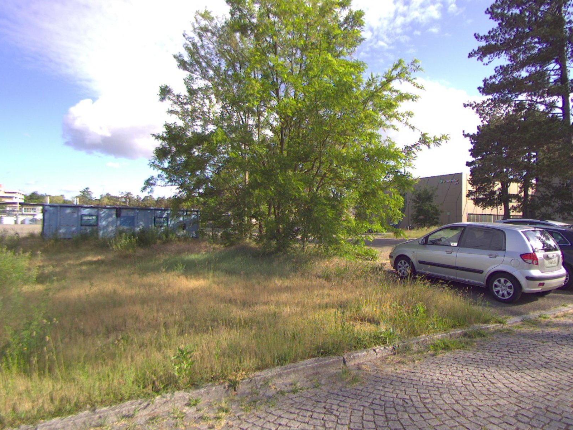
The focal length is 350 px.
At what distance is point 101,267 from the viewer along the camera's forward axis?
9.19 metres

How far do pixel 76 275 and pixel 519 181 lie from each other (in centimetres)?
5027

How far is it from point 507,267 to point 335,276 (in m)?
3.52

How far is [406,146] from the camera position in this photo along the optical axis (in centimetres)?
1094

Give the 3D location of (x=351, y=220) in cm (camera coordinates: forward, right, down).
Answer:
(1117, 208, 17)

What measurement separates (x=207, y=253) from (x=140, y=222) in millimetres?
5794

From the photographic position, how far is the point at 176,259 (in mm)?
9560

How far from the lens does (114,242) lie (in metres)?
11.7

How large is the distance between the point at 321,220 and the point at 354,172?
98.7 inches

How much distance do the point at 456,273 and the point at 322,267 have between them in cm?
305

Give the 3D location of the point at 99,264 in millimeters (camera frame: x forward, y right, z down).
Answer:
(9580, -4997, 1273)

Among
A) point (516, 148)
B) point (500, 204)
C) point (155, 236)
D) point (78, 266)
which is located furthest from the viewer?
point (500, 204)

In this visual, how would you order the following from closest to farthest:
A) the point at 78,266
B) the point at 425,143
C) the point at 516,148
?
the point at 78,266
the point at 425,143
the point at 516,148

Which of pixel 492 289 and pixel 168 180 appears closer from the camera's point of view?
pixel 492 289

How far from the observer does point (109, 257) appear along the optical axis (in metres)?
10.5

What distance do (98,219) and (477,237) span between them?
49.6 ft

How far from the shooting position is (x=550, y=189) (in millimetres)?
48540

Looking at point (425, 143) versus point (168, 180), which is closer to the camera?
point (425, 143)

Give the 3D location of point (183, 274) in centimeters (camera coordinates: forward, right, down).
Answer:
(818, -237, 131)

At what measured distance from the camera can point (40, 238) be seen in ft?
44.5

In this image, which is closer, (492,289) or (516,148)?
(492,289)

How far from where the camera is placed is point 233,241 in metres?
13.0

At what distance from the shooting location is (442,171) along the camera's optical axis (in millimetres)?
64008
